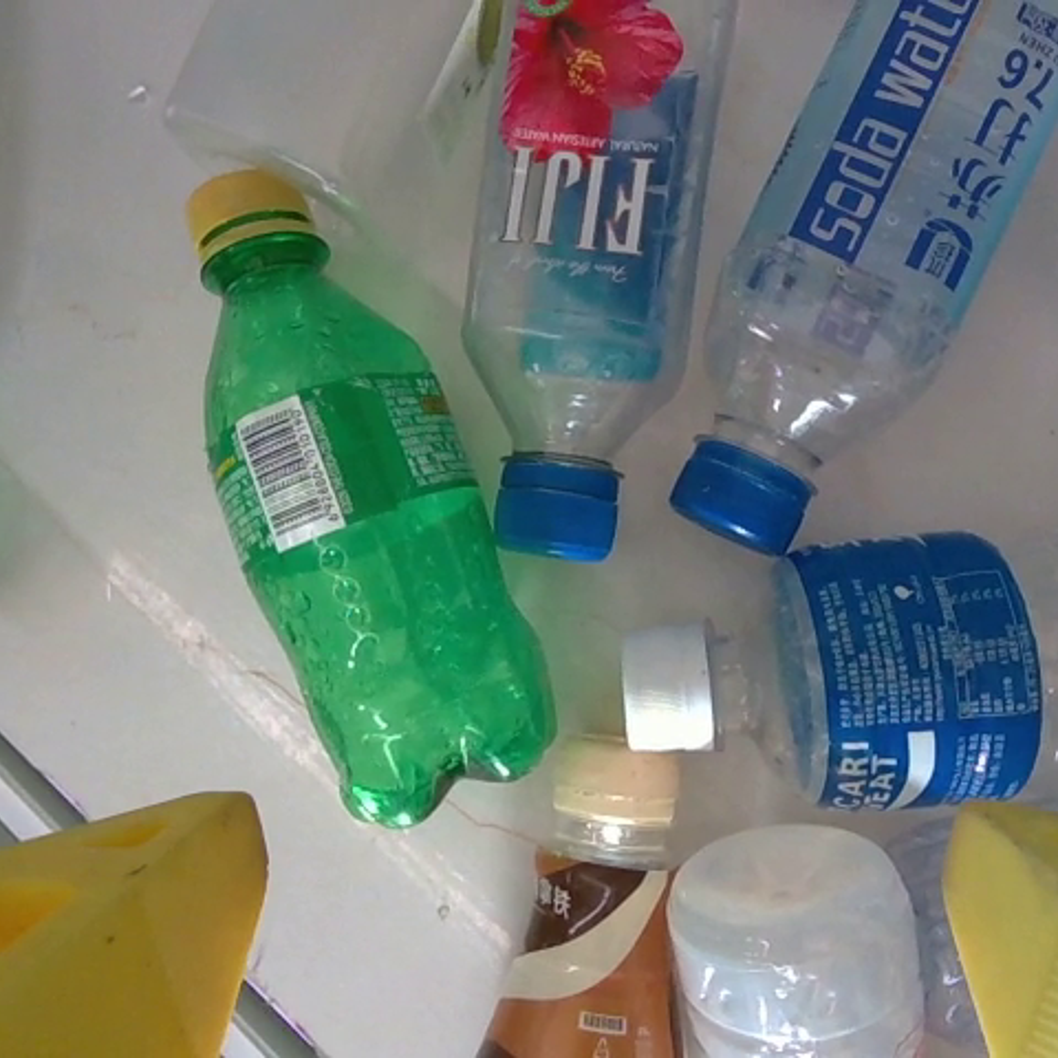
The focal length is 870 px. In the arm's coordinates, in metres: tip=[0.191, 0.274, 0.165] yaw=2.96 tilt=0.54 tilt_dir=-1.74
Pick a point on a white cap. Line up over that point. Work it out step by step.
White cap: at (671, 715)
Where the gripper would land: (609, 687)
Offset right in the picture ≈ 0.014 m
Offset up in the picture ≈ -0.002 m
Picture right, in the arm's axes = (cos(yaw), sin(yaw)) = (cos(2.96), sin(2.96)) = (-0.984, 0.181)
Picture up, in the arm's axes = (-sin(yaw), cos(yaw)) = (-0.181, -0.984)
Move = offset right × picture right + offset up × picture up = 0.014 × (-0.984, 0.181) + (-0.002) × (-0.181, -0.984) = (-0.013, 0.005) m
Goal = tip + move = (0.191, 0.274) + (-0.013, 0.005) = (0.178, 0.279) m
Distance to move = √((-0.013)² + 0.005²) = 0.014 m
Lined up already (within 0.02 m)? 0.014 < 0.02, so yes
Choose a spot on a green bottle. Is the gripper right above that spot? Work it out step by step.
Green bottle: at (342, 474)
Where the gripper would land: (609, 687)
Offset right in the picture ≈ -0.058 m
Offset up in the picture ≈ 0.051 m
Picture right, in the arm's axes = (cos(yaw), sin(yaw)) = (cos(2.96), sin(2.96)) = (-0.984, 0.181)
Picture up, in the arm's axes = (-sin(yaw), cos(yaw)) = (-0.181, -0.984)
Move = offset right × picture right + offset up × picture up = -0.058 × (-0.984, 0.181) + 0.051 × (-0.181, -0.984) = (0.048, -0.061) m
Goal = tip + move = (0.191, 0.274) + (0.048, -0.061) = (0.239, 0.213) m
Distance to move = √(0.048² + (-0.061)²) = 0.078 m
Lined up (within 0.02 m)? 0.078 ≥ 0.02, so no
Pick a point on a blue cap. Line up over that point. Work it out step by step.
Blue cap: at (743, 497)
Where the gripper would land: (609, 687)
Offset right in the picture ≈ 0.032 m
Offset up in the picture ≈ 0.049 m
Picture right, in the arm's axes = (cos(yaw), sin(yaw)) = (cos(2.96), sin(2.96)) = (-0.984, 0.181)
Picture up, in the arm's axes = (-sin(yaw), cos(yaw)) = (-0.181, -0.984)
Move = offset right × picture right + offset up × picture up = 0.032 × (-0.984, 0.181) + 0.049 × (-0.181, -0.984) = (-0.040, -0.042) m
Goal = tip + move = (0.191, 0.274) + (-0.040, -0.042) = (0.151, 0.232) m
Distance to move = √((-0.040)² + (-0.042)²) = 0.058 m
Lined up already (within 0.02 m)? 0.058 ≥ 0.02, so no
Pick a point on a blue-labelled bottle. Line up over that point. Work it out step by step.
Blue-labelled bottle: at (935, 104)
Where the gripper would land: (609, 687)
Offset right in the picture ≈ 0.073 m
Offset up in the picture ≈ 0.135 m
Picture right, in the arm's axes = (cos(yaw), sin(yaw)) = (cos(2.96), sin(2.96)) = (-0.984, 0.181)
Picture up, in the arm's axes = (-sin(yaw), cos(yaw)) = (-0.181, -0.984)
Move = offset right × picture right + offset up × picture up = 0.073 × (-0.984, 0.181) + 0.135 × (-0.181, -0.984) = (-0.096, -0.120) m
Goal = tip + move = (0.191, 0.274) + (-0.096, -0.120) = (0.095, 0.154) m
Distance to move = √((-0.096)² + (-0.120)²) = 0.154 m
Lined up already (within 0.02 m)? 0.154 ≥ 0.02, so no
